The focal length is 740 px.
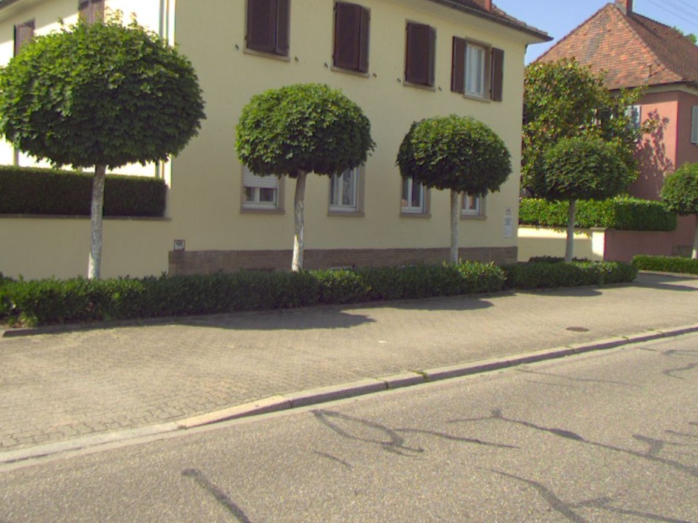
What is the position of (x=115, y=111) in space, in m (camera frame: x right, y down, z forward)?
(-2.94, -1.82, 9.02)

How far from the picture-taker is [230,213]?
14.7m

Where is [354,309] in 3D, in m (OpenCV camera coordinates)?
(0.05, 0.72, 11.96)

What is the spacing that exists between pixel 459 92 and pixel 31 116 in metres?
13.2

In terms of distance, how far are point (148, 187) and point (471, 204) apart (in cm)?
1022

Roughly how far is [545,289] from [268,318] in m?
8.06

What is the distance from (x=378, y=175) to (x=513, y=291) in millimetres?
4186

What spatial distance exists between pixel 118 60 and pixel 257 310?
13.1ft

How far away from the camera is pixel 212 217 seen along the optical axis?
1447 centimetres

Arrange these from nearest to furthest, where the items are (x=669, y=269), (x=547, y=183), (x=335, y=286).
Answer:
(x=335, y=286), (x=547, y=183), (x=669, y=269)

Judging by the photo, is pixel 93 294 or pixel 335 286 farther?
pixel 335 286

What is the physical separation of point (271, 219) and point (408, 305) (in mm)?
4095

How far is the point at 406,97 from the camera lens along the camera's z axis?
18.4m

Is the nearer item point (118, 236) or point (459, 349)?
point (459, 349)

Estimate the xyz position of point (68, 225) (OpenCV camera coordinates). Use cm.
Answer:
(-480, -58, 1225)

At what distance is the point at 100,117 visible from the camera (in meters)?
9.02

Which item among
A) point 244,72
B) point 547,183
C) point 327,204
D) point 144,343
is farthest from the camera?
point 547,183

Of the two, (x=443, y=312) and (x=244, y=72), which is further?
(x=244, y=72)

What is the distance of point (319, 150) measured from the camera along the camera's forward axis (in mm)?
12004

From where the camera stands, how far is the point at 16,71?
29.5 ft

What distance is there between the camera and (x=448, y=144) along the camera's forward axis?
1523cm

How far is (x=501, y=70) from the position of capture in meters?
21.2

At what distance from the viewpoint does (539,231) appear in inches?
1112
